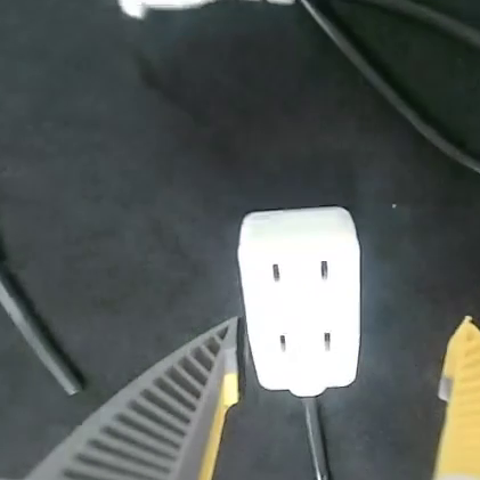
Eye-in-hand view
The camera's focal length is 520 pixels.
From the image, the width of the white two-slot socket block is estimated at 2.9 centimeters.
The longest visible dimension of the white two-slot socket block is 5.2 centimeters.
